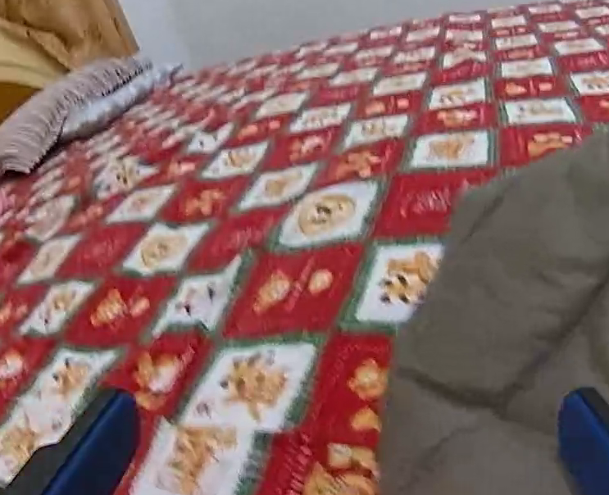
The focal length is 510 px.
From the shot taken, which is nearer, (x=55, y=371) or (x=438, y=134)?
(x=55, y=371)

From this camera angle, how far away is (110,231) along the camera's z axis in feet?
1.95

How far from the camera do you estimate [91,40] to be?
5.592ft

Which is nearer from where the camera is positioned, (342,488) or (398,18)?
(342,488)

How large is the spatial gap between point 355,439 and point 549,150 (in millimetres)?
326

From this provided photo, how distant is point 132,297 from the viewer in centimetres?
46.4

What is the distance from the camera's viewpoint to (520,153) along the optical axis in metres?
0.43

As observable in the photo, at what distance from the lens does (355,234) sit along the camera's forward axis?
1.360 feet

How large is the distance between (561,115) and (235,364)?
42.6cm

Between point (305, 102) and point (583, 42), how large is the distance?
19.00 inches

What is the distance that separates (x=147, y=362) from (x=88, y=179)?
58.4 cm

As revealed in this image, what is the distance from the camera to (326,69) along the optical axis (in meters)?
0.97

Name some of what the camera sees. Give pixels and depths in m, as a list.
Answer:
- red patterned bedspread (278, 215): 0.502 m
- grey pillow (56, 112): 1.233 m

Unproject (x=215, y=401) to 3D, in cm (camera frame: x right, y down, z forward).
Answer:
(-5.9, 10.0, 31.5)

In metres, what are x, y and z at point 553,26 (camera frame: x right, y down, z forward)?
(0.488, -0.444, 0.841)

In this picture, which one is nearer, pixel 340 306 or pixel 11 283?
pixel 340 306

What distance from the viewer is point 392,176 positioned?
1.545 feet

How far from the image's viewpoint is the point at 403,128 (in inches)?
22.82
